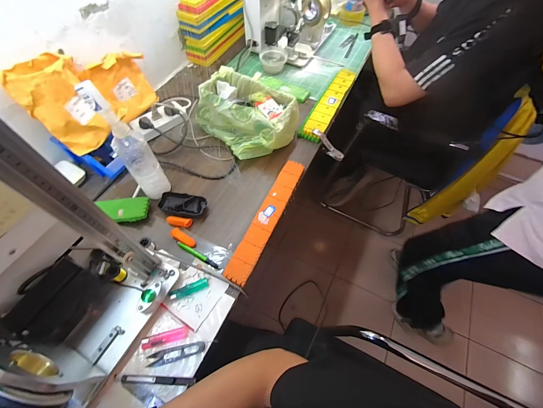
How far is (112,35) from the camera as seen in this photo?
2.258 feet

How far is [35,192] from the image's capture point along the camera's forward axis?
0.260 meters

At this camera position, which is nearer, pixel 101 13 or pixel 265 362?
pixel 265 362

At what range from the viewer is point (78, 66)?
2.066 feet

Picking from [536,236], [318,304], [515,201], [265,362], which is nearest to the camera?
[265,362]

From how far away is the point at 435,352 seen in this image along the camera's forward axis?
3.319 ft

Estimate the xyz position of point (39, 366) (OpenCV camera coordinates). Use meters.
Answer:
(-0.311, 0.218, 0.336)

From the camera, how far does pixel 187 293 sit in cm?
51.7

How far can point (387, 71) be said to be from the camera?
28.19 inches

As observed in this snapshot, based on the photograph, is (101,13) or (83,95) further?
(101,13)

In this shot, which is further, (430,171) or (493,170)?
(430,171)

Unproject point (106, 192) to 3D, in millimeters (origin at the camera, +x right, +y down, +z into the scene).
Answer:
(-432, -31, 657)

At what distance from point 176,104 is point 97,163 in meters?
0.290

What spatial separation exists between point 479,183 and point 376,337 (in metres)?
0.690

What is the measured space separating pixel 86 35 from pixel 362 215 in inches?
49.77

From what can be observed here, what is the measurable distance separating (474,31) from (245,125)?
1.915ft

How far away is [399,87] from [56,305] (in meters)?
0.917

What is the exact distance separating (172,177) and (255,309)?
2.825ft

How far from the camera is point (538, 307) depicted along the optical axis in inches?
44.04

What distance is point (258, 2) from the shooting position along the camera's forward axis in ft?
2.674

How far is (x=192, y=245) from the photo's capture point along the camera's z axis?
570mm

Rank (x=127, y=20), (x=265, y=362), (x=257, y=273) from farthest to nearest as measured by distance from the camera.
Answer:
(x=257, y=273) → (x=127, y=20) → (x=265, y=362)

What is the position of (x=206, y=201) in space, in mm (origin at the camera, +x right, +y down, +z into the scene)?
(-159, -5, 618)
